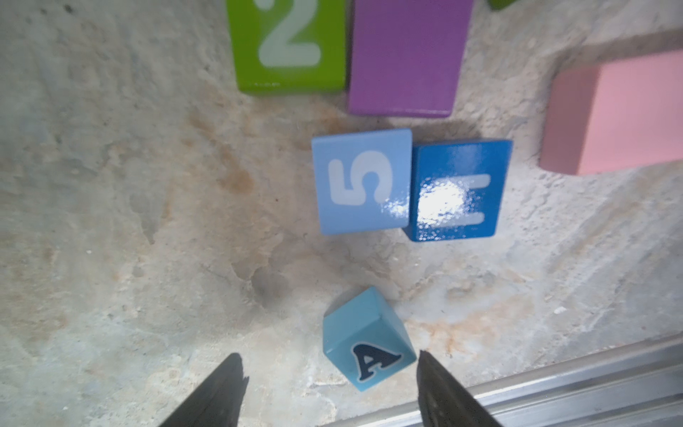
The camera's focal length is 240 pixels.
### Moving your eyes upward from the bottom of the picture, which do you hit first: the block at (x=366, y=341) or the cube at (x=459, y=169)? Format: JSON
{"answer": "the block"}

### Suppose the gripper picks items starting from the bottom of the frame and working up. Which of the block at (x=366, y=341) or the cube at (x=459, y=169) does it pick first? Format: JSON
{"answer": "the block"}

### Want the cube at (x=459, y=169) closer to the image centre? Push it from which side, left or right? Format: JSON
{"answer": "right"}

